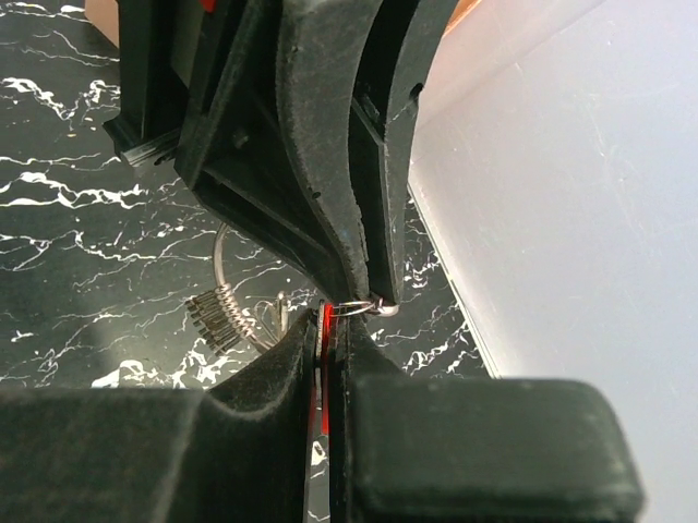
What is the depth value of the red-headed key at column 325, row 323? Around 13.5 cm.
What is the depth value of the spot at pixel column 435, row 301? Around 69.9 cm.
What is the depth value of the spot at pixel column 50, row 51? Around 47.4 cm.
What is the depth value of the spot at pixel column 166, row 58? Around 10.1 cm.
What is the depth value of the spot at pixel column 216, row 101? Around 9.8 cm.
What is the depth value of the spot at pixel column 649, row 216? Around 53.2 cm.
